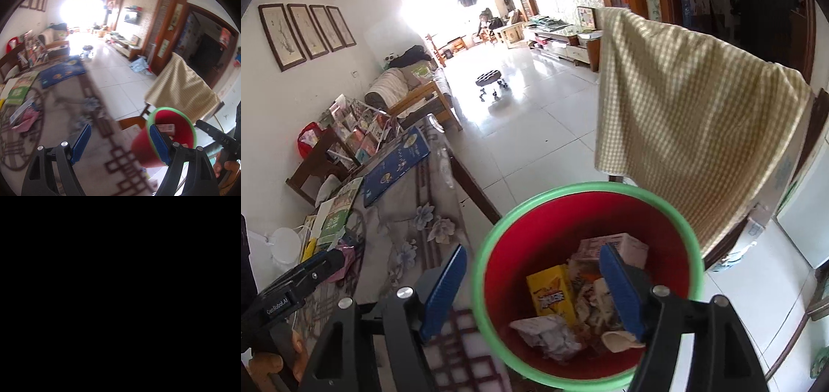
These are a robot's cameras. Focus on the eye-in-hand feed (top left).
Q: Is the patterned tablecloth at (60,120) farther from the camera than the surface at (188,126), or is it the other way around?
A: the surface at (188,126)
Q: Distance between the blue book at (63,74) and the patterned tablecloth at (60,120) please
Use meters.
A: 0.270 m
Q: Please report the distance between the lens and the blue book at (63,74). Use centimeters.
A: 40.5 cm
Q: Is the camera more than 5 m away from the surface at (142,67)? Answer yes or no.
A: no
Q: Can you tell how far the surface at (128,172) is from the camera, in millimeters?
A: 209 mm
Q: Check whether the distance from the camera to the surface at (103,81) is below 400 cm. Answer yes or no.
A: yes
